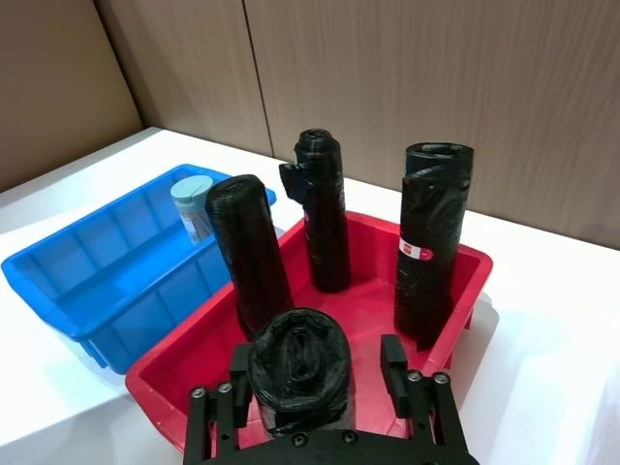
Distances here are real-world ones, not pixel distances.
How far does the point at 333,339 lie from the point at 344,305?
223mm

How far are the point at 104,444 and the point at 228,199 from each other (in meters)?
0.224

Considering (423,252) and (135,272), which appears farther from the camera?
(135,272)

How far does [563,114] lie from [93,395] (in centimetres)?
50.6

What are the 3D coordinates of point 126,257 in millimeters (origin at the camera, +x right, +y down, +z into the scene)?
(-229, 31, 479)

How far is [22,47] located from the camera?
0.660 meters

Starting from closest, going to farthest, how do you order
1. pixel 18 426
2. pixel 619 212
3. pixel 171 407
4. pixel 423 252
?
pixel 171 407 → pixel 423 252 → pixel 18 426 → pixel 619 212

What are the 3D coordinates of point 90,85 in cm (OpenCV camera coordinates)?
(-43.8, -29.7, 76.2)

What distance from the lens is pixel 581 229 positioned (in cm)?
41.1

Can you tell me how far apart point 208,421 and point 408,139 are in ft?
1.403

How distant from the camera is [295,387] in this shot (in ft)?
0.470

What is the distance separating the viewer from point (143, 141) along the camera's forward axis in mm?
802

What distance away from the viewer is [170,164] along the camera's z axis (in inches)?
27.53

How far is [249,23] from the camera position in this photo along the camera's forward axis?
21.23 inches

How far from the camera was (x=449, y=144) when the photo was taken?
27.6cm

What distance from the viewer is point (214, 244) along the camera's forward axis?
0.379 meters

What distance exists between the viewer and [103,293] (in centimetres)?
43.4

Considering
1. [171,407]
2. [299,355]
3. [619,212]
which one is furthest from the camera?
[619,212]

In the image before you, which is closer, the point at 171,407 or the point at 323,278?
the point at 171,407

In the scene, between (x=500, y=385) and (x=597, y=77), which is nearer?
(x=500, y=385)

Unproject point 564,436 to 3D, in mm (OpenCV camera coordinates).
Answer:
(180, 143, 265)

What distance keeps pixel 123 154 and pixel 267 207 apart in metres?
0.619

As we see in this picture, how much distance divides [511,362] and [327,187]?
0.692 ft
